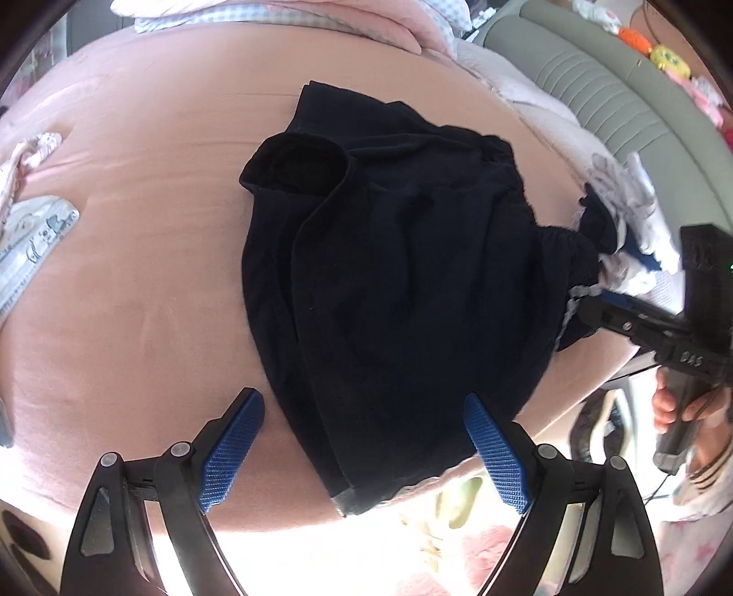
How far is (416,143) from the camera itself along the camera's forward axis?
0.211 m

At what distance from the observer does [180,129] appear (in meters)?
0.192

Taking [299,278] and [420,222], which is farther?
[420,222]

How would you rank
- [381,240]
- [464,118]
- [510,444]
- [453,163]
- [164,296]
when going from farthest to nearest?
[464,118] → [453,163] → [381,240] → [164,296] → [510,444]

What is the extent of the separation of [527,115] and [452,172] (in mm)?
546

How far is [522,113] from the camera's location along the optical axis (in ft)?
1.562

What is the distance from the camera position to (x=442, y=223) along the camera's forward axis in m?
0.186

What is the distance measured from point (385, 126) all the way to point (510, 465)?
26.4cm

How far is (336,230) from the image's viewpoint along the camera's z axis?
0.156m

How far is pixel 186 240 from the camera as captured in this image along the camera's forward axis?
0.145m

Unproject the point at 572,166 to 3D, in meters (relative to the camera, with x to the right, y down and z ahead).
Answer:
(0.443, -0.322, 0.428)

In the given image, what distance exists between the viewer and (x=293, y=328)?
13.4 cm

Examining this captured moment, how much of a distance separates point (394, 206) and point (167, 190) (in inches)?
6.51

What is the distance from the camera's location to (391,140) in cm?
20.8

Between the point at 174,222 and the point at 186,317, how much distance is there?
0.072 metres

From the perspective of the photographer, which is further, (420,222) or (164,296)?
(420,222)

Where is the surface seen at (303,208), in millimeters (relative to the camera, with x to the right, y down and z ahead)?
(-35, -62, 152)
